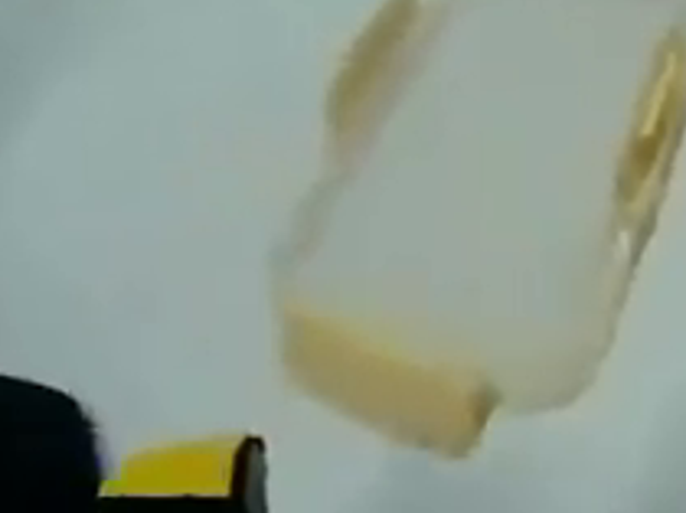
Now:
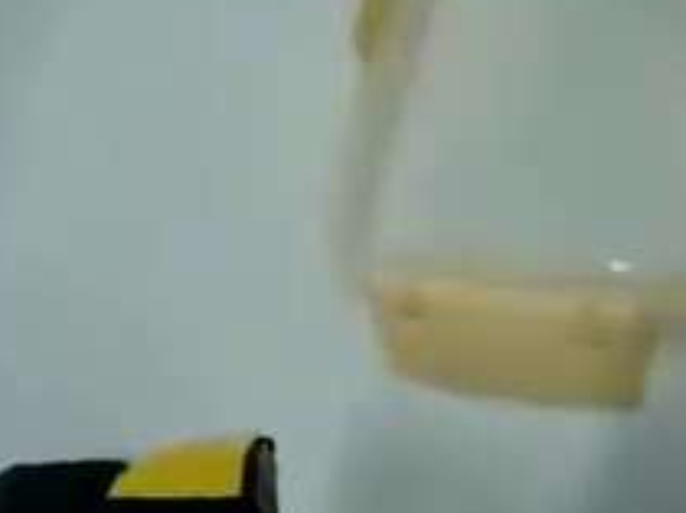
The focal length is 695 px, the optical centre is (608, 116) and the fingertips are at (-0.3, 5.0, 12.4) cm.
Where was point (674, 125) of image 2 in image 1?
[557, 235]
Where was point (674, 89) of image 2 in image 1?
[568, 209]
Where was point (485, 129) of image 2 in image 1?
[409, 207]
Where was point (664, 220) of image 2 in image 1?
[530, 310]
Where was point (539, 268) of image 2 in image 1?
[419, 329]
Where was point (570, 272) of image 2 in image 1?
[439, 336]
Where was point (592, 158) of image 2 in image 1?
[485, 248]
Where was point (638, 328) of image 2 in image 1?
[482, 387]
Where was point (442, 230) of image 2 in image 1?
[358, 284]
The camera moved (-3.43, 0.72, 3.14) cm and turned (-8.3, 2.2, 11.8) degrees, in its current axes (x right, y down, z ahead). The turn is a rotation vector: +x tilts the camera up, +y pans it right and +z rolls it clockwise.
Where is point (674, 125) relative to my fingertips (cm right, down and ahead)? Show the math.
Match in image 1: (557, 235)
Lens distortion: small
Corrected for the turn = (557, 235) rotated by (8.3, -2.2, -11.8) degrees = (546, 145)
Disparity in x = 546 - 674 = -128 px
Pixels from centre = 546 - 608 = -62 px
Depth = (focal length * move right - pixels from centre * move ahead) / disparity = (695 * (-3.43) - (-62) * 3.14) / (-128) = (-2383.85 - (-194.68)) / (-128) = -2189.17 / (-128) = 17.1 cm
Right of the camera = (x - centre x) * depth / focal length = (674 - 608) * 17.1 / 695 = 1.6 cm
Down from the camera = (y - centre y) * depth / focal length = (125 - 116) * 17.1 / 695 = 0.2 cm
Offset = (right, down, depth) - fingertips = (1.6, 0.2, 17.1) - (-0.3, 5.0, 12.4) = (1.9, -4.8, 4.7) cm
Is that point where the fingertips would close? no
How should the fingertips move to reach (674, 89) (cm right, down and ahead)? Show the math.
Match in image 1: (568, 209)
Lens distortion: small
Corrected for the turn = (568, 209) rotated by (8.3, -2.2, -11.8) degrees = (551, 117)
Disparity in x = 551 - 674 = -123 px
Pixels from centre = 551 - 608 = -57 px
Depth = (focal length * move right - pixels from centre * move ahead) / disparity = (695 * (-3.43) - (-57) * 3.14) / (-123) = (-2383.85 - (-178.98)) / (-123) = -2204.87 / (-123) = 17.9 cm
Right of the camera = (x - centre x) * depth / focal length = (674 - 608) * 17.9 / 695 = 1.7 cm
Down from the camera = (y - centre y) * depth / focal length = (89 - 116) * 17.9 / 695 = -0.7 cm
Offset = (right, down, depth) - fingertips = (1.7, -0.7, 17.9) - (-0.3, 5.0, 12.4) = (2.0, -5.7, 5.5) cm
Is that point where the fingertips would close? no
